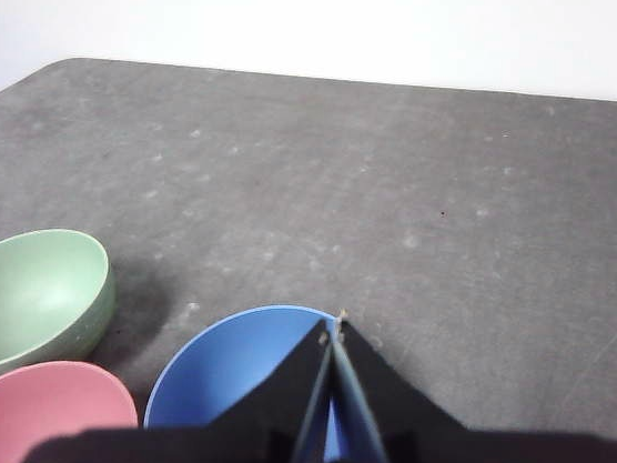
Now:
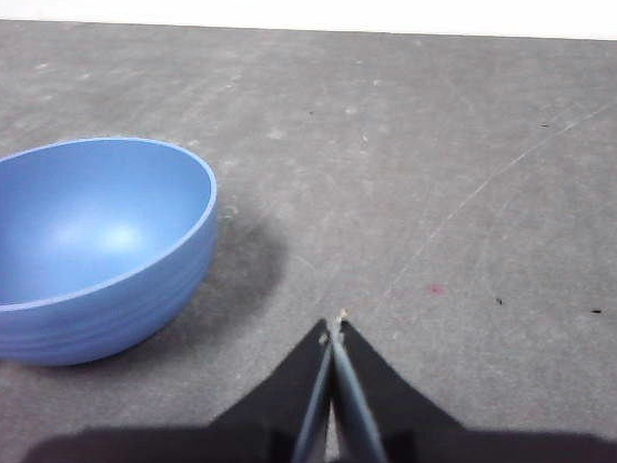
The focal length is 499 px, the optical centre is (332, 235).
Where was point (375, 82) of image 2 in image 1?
[506, 171]
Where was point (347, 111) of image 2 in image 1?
[479, 213]
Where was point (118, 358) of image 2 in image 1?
out of view
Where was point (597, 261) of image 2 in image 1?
out of view
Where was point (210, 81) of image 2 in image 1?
[345, 162]
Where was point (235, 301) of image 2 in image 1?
hidden
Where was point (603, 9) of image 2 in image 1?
out of view
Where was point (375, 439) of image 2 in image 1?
on the gripper
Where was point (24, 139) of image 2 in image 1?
[194, 232]
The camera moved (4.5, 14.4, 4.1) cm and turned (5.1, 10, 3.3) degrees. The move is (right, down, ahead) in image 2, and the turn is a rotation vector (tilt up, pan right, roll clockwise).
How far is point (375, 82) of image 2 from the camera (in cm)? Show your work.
Same point in image 1: (506, 171)
Lens distortion: small
With the camera's turn undone = (506, 171) rotated by (-5.1, -10, -3.3) degrees = (410, 211)
Shift in y = 211 - 82 = 129 px
Pixels from centre = 211 - 235 = -24 px
Depth = (focal length × move down - pixels from centre × move ahead) / shift = (499 × 14.4 - (-24) × 4.1) / 129 = (7185.6 - (-98.4)) / 129 = 7284 / 129 = 56.5 cm
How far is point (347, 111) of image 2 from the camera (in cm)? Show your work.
Same point in image 1: (479, 213)
Lens distortion: small
With the camera's turn undone = (479, 213) rotated by (-5.1, -10, -3.3) degrees = (388, 252)
Shift in y = 252 - 111 = 141 px
Pixels from centre = 252 - 235 = 17 px
Depth = (focal length × move down - pixels from centre × move ahead) / shift = (499 × 14.4 - 17 × 4.1) / 141 = (7185.6 - 69.7) / 141 = 7115.9 / 141 = 50.5 cm
